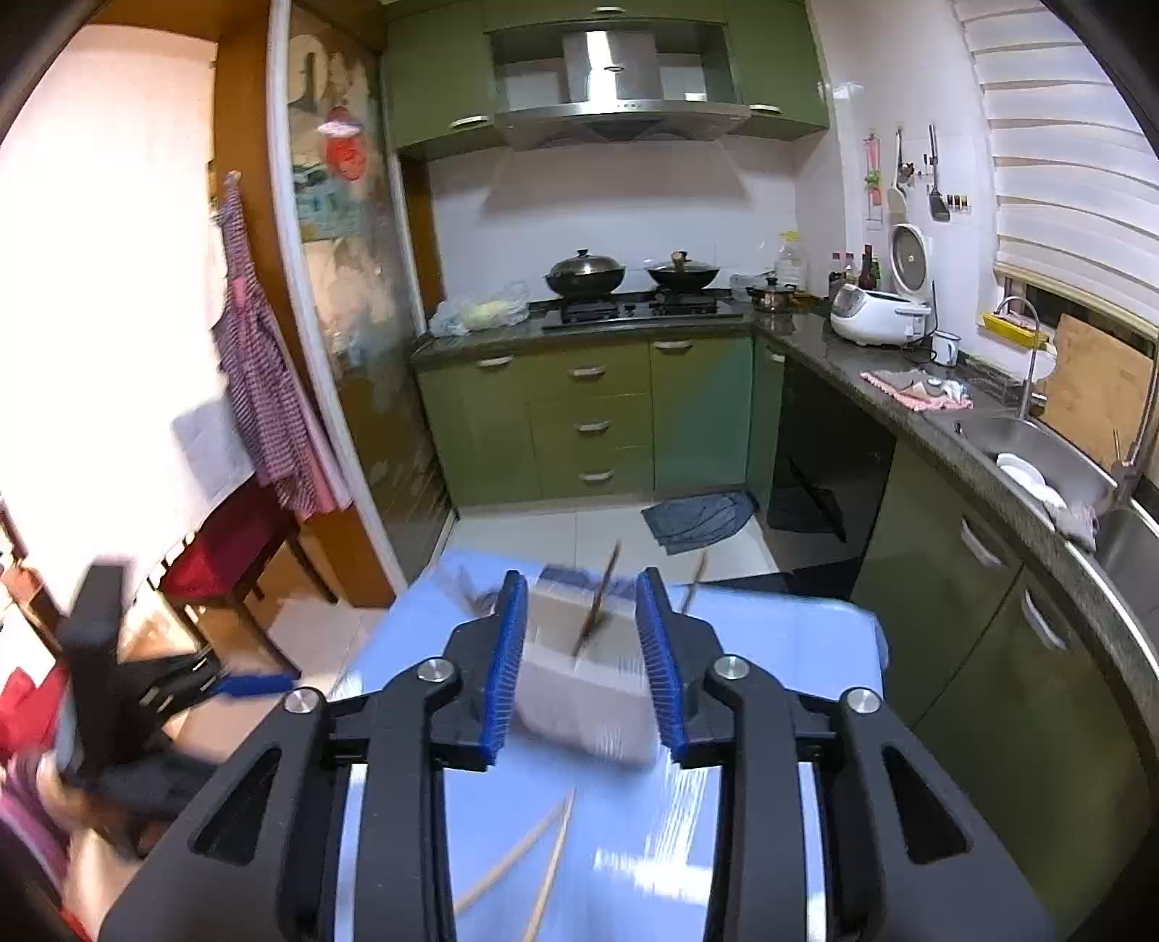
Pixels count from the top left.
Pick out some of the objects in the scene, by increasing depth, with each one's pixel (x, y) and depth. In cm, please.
1. white mug: [944, 345], 94.3 cm
2. checkered apron: [267, 406], 99.5 cm
3. red chair: [225, 561], 103.0 cm
4. white rice cooker: [864, 317], 106.8 cm
5. black wok: [682, 275], 155.2 cm
6. gas stove: [659, 305], 163.5 cm
7. dark floor mat: [681, 525], 178.2 cm

